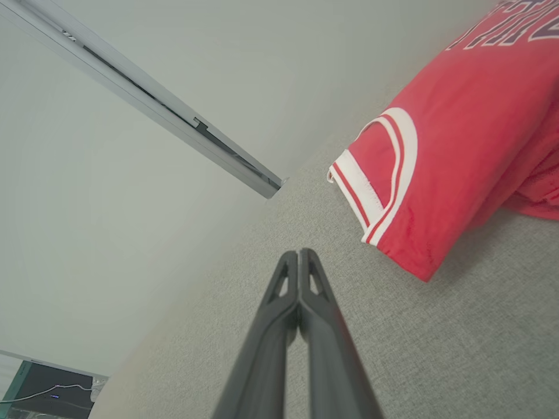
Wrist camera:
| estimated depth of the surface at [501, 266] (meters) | 0.157 |
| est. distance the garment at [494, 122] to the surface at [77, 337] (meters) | 1.242 |
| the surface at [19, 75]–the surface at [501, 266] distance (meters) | 0.848 |
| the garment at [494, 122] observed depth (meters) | 0.151 |
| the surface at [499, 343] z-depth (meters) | 0.139 |
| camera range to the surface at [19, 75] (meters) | 0.604 |
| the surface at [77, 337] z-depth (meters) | 0.965 |
